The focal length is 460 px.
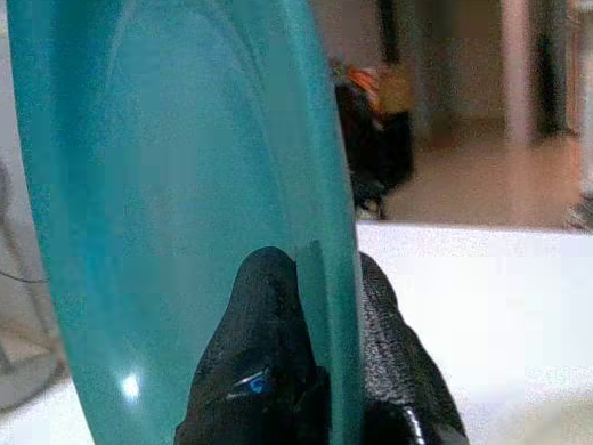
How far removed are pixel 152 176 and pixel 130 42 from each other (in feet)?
0.141

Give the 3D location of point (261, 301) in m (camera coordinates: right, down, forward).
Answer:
(-0.006, 0.013, 0.073)

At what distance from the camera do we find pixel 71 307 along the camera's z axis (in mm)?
199

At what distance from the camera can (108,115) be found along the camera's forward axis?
172mm

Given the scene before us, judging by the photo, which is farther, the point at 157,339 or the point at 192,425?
the point at 157,339

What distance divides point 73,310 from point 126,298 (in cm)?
2.7

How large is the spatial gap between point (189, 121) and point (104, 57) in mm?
60

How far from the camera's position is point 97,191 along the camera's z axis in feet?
0.632

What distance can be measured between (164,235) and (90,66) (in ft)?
0.219

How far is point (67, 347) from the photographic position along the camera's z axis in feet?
0.643

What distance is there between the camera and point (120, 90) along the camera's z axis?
0.160 meters

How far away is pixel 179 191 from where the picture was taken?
0.142m

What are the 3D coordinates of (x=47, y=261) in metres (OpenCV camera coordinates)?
(-0.110, 0.017, 0.198)

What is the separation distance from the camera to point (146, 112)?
147mm

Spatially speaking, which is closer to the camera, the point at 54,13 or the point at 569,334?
the point at 54,13

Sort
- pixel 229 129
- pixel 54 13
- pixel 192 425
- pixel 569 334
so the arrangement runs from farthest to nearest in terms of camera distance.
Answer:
pixel 569 334 → pixel 54 13 → pixel 229 129 → pixel 192 425

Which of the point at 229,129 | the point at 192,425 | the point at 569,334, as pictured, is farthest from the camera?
the point at 569,334

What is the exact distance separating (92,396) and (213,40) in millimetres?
159

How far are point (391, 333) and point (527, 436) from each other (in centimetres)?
27.2

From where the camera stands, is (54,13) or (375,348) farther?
(54,13)

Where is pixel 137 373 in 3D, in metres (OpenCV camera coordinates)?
(-0.067, 0.064, 0.190)

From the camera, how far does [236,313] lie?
2.86 inches

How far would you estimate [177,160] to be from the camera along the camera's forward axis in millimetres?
138
